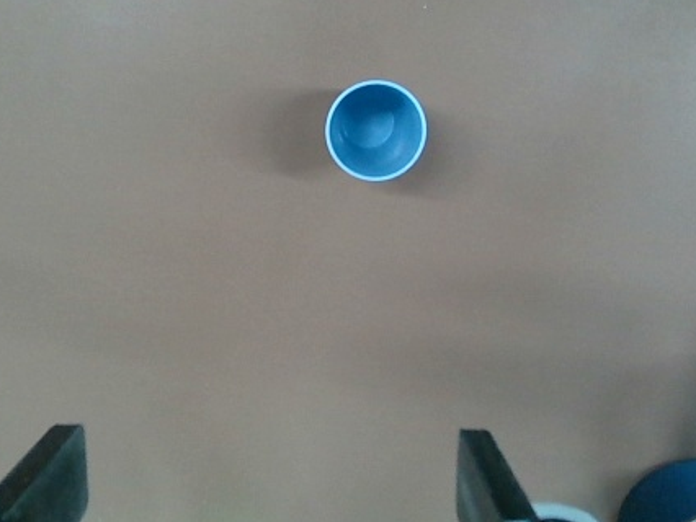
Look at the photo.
Measured from the camera, the point at column 347, row 516 is 0.715 meters away.
The distance between the lens and the point at column 290, row 33 is 0.567 meters.
From the viewpoint of this photo, the point at column 80, row 299 is 0.637 meters away.
